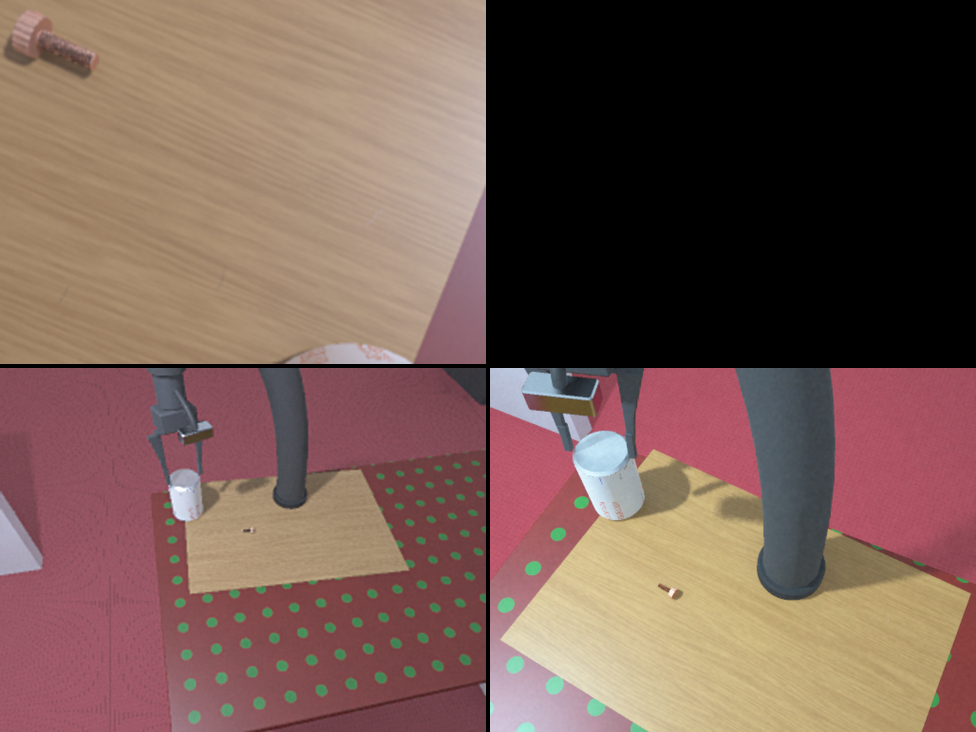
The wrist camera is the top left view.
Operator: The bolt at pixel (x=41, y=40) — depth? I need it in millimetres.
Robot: approx. 253 mm
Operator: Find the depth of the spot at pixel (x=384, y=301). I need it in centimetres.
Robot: approx. 24.2 cm
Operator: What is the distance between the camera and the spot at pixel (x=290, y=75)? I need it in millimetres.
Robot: approx. 255 mm
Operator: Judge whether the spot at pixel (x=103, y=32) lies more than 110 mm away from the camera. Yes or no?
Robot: yes
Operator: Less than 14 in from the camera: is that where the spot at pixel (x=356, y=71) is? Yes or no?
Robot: yes
